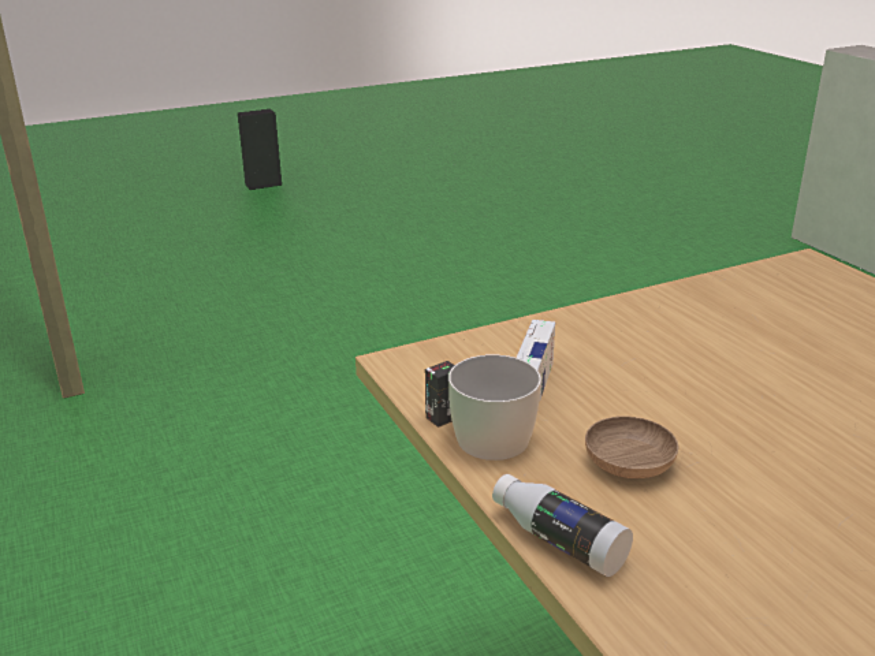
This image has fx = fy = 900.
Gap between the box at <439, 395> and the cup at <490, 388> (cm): 0.5
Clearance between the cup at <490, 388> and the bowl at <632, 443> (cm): 5.5
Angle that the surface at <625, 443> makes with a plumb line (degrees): 87
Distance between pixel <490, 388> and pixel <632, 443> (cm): 16.6
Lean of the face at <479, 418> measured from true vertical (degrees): 3
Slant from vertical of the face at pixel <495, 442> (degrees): 9
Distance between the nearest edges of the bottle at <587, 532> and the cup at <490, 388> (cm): 6.1
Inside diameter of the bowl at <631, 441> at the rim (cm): 9.2
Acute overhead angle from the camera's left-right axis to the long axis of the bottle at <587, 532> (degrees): 44
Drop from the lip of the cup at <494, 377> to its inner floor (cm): 7.6
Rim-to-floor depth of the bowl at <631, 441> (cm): 2.0
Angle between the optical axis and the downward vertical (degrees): 62
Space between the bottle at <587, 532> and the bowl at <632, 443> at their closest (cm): 7.8
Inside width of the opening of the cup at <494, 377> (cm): 9.4
